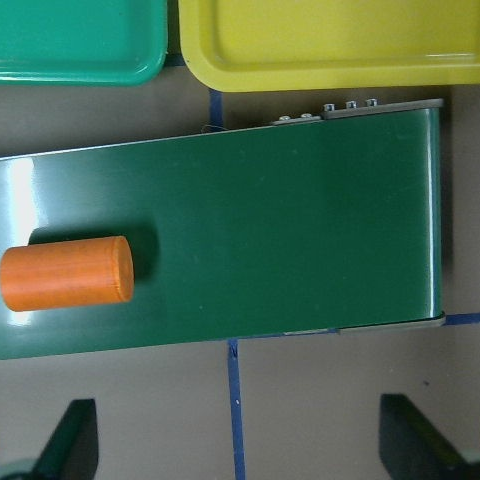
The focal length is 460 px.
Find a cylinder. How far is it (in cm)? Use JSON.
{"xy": [77, 272], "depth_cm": 30.6}
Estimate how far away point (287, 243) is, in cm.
33.0
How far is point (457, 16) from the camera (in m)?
0.356
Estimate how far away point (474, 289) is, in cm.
40.6
